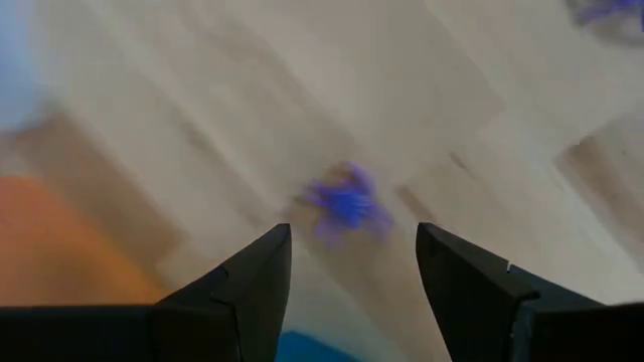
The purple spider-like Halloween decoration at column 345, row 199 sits 1.0 inches from the gripper's fingertips.
